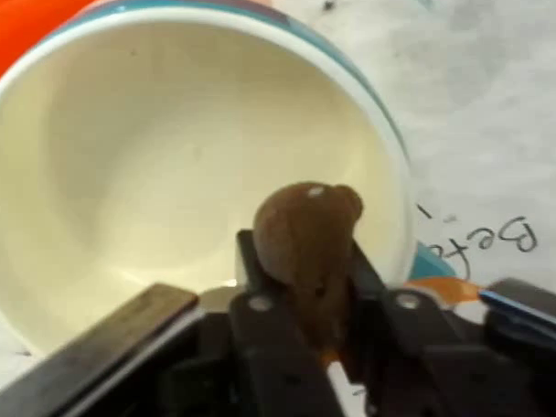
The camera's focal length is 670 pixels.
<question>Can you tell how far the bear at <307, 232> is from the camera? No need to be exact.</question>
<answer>Roughly 15 cm</answer>
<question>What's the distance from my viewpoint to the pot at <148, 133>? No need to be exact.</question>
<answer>Roughly 23 cm</answer>
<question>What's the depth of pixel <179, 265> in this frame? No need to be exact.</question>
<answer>Roughly 25 cm</answer>
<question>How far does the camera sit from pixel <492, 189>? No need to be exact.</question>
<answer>Roughly 24 cm</answer>
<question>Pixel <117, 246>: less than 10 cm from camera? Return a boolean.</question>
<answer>False</answer>
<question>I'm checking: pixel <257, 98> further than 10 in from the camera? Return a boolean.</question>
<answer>False</answer>
